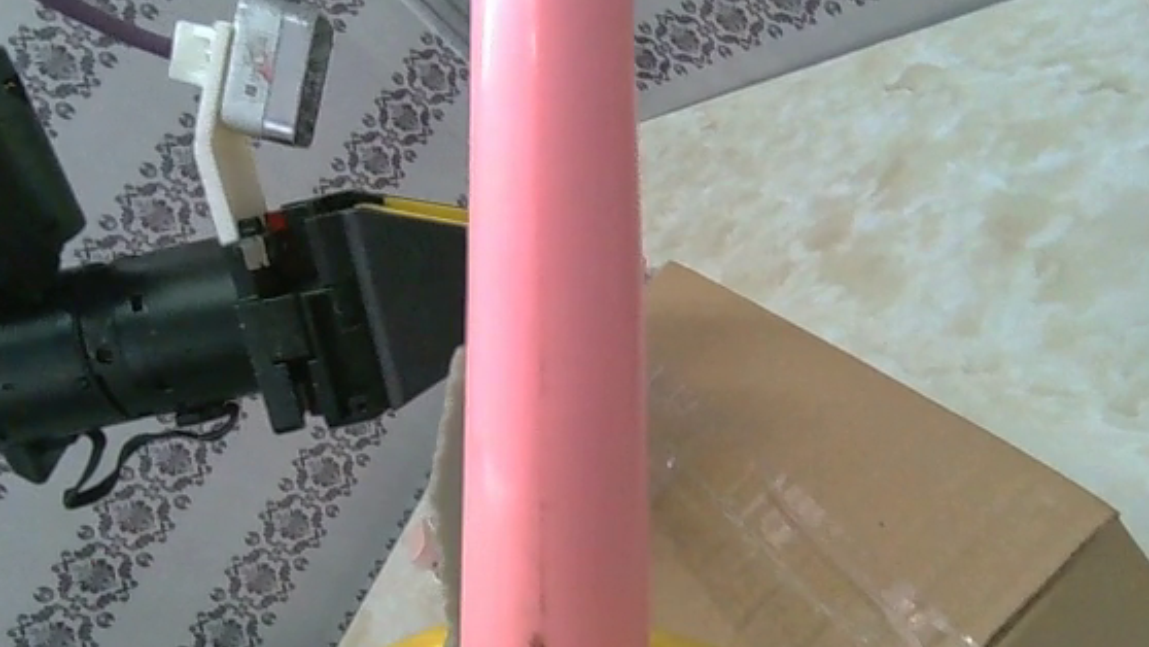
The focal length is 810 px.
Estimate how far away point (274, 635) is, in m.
0.80
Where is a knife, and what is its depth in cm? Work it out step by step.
Pixel: (546, 371)
Endpoints: (466, 350), (643, 350)
Apparent size = 643 - 466 = 177 px
Physical size ≈ 1.3 cm
Distance = focal length * physical size / apparent size = 810 * 1.3 / 177 = 5.9 cm
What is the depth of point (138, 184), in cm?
73.0
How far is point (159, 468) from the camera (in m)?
0.74
